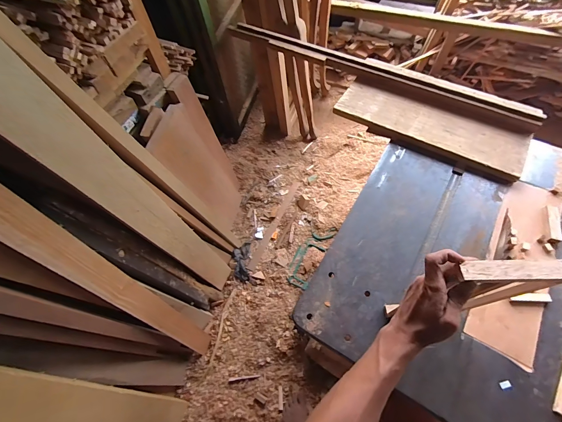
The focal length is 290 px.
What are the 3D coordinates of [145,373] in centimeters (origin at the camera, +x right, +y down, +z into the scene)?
(-47.9, 57.5, 102.1)

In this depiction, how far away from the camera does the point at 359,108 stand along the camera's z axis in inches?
35.58

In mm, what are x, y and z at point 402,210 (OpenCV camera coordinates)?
(313, -2, 744)

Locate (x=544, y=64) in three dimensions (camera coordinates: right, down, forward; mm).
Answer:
(1523, -846, 1668)

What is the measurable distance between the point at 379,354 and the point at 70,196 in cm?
69.4

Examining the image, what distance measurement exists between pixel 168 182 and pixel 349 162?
1134mm

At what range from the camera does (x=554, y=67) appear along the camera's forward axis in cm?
165.9

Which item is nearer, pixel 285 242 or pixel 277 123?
pixel 285 242

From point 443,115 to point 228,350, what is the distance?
119.6cm

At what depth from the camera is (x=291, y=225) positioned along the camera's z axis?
1.47 m

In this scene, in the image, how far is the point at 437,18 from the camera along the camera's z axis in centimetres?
164.7

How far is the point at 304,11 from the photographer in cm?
167.4

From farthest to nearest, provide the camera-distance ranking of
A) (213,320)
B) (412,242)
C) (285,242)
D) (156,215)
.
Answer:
(285,242), (213,320), (156,215), (412,242)

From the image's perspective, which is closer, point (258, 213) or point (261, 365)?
point (261, 365)

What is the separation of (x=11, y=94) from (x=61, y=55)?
1.262ft

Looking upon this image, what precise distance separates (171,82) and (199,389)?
118.7 cm

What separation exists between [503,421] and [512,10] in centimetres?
203.4

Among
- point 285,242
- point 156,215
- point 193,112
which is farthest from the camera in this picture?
point 285,242

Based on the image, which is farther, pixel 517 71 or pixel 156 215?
pixel 517 71

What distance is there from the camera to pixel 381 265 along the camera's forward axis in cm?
67.1

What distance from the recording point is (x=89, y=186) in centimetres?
59.6

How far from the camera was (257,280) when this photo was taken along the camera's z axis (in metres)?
1.37

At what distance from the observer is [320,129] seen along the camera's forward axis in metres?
2.01
